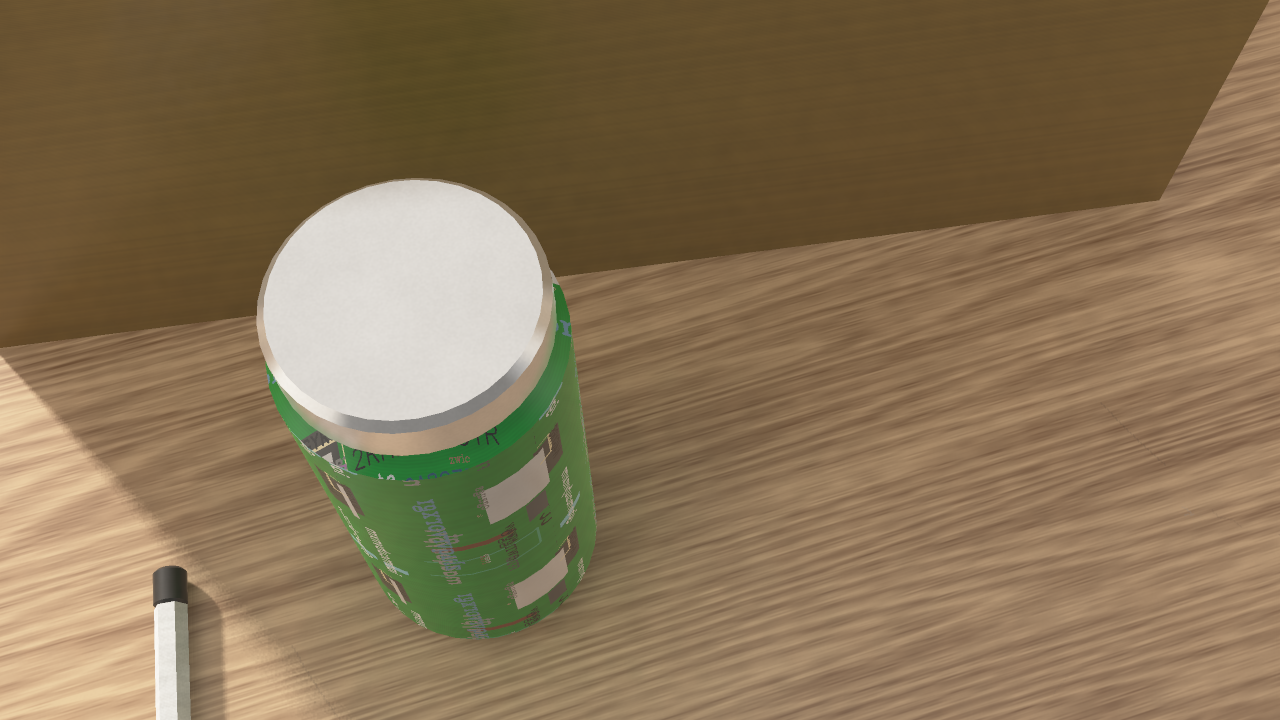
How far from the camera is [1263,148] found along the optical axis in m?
0.483

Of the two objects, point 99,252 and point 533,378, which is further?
point 99,252

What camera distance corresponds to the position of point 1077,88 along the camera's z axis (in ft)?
1.346

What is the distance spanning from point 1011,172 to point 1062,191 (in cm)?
2.6

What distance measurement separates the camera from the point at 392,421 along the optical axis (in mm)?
279

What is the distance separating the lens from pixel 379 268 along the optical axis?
0.296m

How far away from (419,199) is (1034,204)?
0.244 meters

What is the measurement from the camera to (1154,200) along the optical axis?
47.3 cm

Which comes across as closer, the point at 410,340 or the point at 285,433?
the point at 410,340

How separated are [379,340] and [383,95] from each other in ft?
0.354

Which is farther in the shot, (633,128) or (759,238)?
(759,238)

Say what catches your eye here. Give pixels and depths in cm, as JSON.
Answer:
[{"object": "jar", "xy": [436, 399], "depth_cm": 28.1}]

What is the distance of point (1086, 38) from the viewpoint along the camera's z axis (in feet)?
1.280

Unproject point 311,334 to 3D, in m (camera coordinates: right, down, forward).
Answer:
(-0.070, -0.005, 0.289)

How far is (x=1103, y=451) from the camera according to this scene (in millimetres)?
429

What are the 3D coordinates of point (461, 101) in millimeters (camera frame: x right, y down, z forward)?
(-49, -72, 377)

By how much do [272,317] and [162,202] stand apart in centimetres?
12.9

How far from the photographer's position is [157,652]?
397mm
